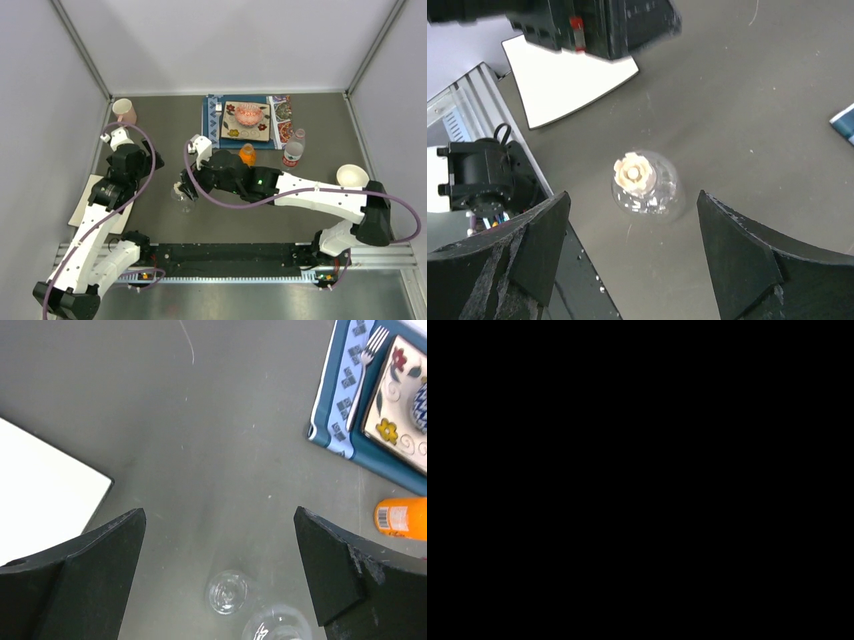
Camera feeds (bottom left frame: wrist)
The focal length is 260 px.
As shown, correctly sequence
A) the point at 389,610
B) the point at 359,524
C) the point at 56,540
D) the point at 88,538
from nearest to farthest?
the point at 389,610, the point at 88,538, the point at 56,540, the point at 359,524

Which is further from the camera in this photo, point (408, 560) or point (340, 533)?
point (340, 533)

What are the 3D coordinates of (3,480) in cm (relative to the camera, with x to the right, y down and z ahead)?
(-23.2, 0.0, 28.0)

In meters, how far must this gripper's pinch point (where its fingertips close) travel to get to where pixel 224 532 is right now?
0.21

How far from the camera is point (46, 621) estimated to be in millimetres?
70

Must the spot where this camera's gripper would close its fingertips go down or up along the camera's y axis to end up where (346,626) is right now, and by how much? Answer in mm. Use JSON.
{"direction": "down", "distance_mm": 31}

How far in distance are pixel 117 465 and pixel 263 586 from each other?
0.844 feet

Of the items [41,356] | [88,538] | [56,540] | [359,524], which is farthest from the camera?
[359,524]

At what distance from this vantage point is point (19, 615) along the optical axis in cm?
6.2

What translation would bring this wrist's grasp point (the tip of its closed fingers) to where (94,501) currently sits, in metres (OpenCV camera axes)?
(-0.142, 0.005, 0.149)

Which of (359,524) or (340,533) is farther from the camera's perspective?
(359,524)

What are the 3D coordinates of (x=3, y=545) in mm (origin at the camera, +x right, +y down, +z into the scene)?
(-226, 68, 273)

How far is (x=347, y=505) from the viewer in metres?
0.42

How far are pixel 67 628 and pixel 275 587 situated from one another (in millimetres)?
336

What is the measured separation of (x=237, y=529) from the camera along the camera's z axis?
0.36 meters

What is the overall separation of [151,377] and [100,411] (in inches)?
3.27

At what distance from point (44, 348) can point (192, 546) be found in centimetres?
31.1

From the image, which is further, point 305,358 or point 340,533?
point 305,358

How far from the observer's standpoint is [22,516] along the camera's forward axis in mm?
281

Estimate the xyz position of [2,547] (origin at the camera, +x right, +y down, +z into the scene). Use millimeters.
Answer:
(-227, 71, 272)

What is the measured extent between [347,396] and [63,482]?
0.44 meters

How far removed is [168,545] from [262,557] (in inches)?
5.32

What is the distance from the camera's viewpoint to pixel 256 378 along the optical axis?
15.60 inches

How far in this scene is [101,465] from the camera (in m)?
0.32

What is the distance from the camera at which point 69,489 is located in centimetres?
29.5

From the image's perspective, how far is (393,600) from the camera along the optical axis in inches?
2.47

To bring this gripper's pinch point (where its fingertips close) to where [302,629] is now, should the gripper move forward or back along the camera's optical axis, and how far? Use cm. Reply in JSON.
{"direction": "forward", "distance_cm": 7.0}
